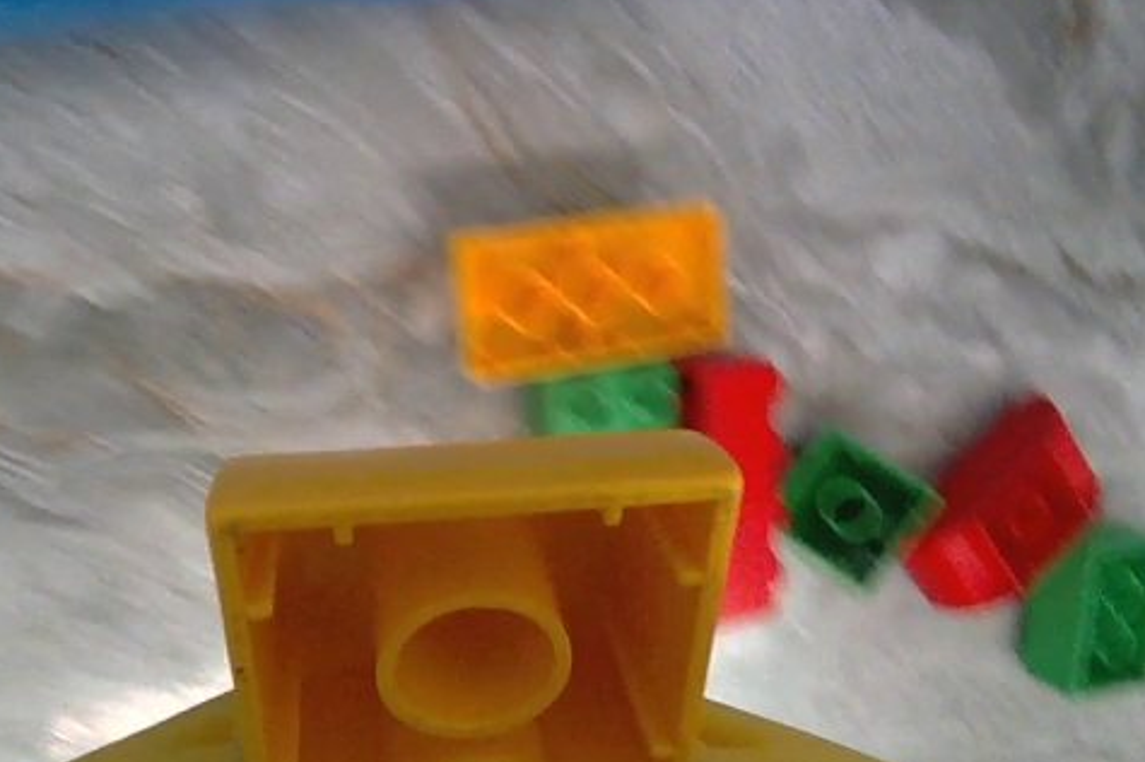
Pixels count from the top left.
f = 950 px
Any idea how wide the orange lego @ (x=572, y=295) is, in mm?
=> 33 mm
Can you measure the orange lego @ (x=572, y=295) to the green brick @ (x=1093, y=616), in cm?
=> 20.4 cm
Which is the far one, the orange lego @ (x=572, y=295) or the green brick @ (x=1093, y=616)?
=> The green brick
